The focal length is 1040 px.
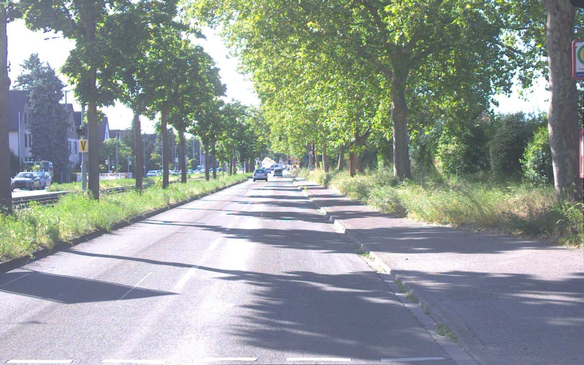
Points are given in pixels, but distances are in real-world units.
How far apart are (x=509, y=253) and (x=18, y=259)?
7.47m

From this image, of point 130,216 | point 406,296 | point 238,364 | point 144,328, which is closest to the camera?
point 238,364

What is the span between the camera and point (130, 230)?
81.3ft

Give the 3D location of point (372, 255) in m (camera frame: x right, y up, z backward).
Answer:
(1.40, -1.29, -17.59)

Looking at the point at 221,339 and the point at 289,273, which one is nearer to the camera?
the point at 221,339

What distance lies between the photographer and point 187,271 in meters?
15.1

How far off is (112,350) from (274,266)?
709 centimetres

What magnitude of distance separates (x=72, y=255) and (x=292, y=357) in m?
10.3

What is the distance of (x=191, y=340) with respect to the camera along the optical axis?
29.9 feet

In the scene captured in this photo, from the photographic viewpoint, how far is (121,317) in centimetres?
1052

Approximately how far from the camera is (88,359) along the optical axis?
27.0 ft

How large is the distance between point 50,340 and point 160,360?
4.55ft

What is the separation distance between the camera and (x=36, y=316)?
10.6 meters

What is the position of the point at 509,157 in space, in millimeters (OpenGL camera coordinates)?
(9856, 958, -46859)

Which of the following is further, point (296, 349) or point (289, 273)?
point (289, 273)

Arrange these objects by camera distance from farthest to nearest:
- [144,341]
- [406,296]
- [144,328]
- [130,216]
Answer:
[130,216] → [406,296] → [144,328] → [144,341]

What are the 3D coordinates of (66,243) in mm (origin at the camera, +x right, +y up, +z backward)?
(-4131, -1186, -19246)

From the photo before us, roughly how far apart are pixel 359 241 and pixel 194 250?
3.71 m

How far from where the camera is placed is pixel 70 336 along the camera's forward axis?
9.45m

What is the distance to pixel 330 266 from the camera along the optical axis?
1567cm

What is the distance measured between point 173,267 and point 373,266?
299 centimetres

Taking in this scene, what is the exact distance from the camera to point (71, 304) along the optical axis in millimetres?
11452
